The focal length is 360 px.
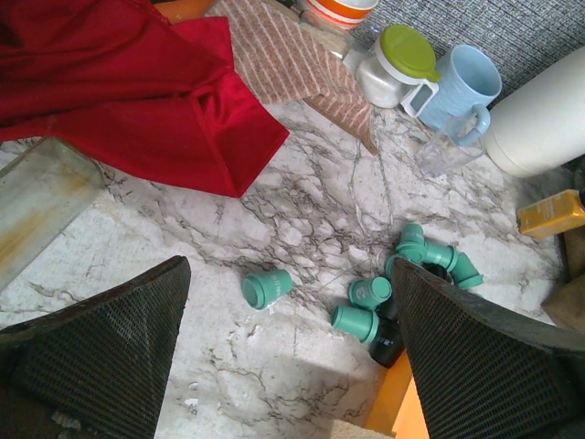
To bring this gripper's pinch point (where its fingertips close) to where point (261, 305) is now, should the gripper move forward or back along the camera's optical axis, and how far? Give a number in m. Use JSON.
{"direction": "forward", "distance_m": 0.188}

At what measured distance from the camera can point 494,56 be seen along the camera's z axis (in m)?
0.581

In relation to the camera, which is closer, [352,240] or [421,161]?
[352,240]

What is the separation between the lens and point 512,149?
0.544 metres

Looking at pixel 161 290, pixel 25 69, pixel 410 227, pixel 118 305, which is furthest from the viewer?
pixel 410 227

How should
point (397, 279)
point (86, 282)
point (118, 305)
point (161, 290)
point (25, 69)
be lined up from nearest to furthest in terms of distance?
1. point (118, 305)
2. point (161, 290)
3. point (397, 279)
4. point (86, 282)
5. point (25, 69)

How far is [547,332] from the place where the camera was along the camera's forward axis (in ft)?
0.245

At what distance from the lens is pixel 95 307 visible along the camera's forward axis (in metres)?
0.090

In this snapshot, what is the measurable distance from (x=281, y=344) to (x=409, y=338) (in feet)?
0.819

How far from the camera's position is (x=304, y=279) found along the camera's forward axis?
0.387m

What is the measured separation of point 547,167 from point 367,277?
36.5 centimetres

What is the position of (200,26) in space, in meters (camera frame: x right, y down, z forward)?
(-0.108, -0.230, 0.419)

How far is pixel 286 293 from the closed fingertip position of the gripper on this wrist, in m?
0.215

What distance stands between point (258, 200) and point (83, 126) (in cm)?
18.0

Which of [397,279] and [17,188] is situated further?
[17,188]

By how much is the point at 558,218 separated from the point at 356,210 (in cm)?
29.2

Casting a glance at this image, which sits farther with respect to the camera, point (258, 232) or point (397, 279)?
point (258, 232)

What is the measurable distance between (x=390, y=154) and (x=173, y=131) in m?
0.298

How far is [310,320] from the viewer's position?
1.224 feet

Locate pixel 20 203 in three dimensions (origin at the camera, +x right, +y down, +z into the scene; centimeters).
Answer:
(-23.9, -1.5, 31.1)

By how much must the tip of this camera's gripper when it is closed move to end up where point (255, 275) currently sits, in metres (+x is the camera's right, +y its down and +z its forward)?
(-0.029, 0.034, 0.192)

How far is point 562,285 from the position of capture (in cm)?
53.6

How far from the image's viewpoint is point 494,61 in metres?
0.589

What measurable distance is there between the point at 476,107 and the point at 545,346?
0.498 meters

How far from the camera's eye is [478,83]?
1.672 ft

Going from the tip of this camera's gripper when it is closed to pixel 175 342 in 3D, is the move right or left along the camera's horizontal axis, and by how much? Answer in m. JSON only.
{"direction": "left", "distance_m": 0.036}

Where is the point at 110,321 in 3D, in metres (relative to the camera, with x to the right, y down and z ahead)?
(-0.044, 0.024, 0.086)
